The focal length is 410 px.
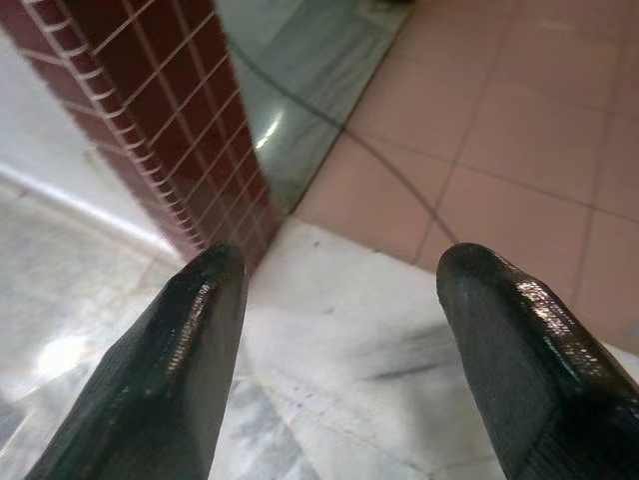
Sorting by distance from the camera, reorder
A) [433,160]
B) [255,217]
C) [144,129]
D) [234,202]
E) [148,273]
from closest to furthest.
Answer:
[144,129] → [234,202] → [255,217] → [148,273] → [433,160]

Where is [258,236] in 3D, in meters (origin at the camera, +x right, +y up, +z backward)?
(-0.120, -0.001, -0.772)

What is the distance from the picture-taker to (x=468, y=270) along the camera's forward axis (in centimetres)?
8.6

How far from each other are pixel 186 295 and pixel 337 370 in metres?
0.69

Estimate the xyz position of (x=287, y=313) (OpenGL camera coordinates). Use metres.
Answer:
(-0.065, -0.147, -0.771)

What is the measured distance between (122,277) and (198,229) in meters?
0.36

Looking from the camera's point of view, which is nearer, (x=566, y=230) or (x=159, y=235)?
(x=159, y=235)

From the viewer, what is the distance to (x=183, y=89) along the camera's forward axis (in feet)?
1.40

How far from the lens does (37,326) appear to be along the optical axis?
0.78 metres

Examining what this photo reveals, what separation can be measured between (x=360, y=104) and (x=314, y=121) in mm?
132

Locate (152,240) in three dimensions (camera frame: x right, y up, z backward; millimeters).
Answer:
(-317, -8, -761)

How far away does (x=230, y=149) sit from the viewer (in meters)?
0.56

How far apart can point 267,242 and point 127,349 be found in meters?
0.77

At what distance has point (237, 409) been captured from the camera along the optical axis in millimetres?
691

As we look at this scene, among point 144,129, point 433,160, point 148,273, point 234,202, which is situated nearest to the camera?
point 144,129

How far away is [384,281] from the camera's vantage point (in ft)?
2.61

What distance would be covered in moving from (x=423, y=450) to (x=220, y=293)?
69.6 centimetres

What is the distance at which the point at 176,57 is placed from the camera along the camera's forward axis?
0.40 meters

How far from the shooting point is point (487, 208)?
0.87m

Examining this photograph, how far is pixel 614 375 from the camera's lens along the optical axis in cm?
5.7

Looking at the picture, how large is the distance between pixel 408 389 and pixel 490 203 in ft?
1.42

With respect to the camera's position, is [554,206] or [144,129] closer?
[144,129]

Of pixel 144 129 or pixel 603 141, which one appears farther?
pixel 603 141
